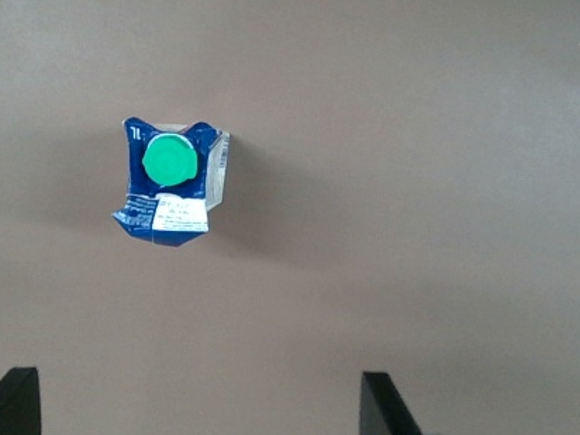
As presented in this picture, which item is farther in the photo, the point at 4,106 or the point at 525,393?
the point at 525,393

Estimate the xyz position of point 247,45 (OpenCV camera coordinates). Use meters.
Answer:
(-0.042, -0.167, 0.520)

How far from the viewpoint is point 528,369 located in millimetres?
589

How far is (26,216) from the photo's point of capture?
0.526m

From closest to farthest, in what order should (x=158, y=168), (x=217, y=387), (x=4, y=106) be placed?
1. (x=158, y=168)
2. (x=4, y=106)
3. (x=217, y=387)

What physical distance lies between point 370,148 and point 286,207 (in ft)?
0.333

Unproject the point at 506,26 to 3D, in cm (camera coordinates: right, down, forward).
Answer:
(20.9, -18.7, 53.7)

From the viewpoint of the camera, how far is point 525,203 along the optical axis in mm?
564

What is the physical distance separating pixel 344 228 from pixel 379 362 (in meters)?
0.144

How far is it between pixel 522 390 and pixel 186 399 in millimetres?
347

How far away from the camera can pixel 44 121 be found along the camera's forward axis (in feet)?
1.687

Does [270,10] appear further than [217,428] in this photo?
No

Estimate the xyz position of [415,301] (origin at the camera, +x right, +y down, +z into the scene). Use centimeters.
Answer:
(12.6, 8.5, 56.9)

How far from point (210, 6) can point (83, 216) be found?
0.242 m

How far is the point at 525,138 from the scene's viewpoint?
0.554 meters

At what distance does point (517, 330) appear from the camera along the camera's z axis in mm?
582

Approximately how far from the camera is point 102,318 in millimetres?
547

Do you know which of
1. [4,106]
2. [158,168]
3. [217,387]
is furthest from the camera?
[217,387]

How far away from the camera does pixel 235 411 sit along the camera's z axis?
57.2cm

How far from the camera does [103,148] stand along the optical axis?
0.523 m

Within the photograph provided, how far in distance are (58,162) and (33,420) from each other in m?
0.425

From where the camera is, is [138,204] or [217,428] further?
[217,428]

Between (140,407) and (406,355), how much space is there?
0.916 feet
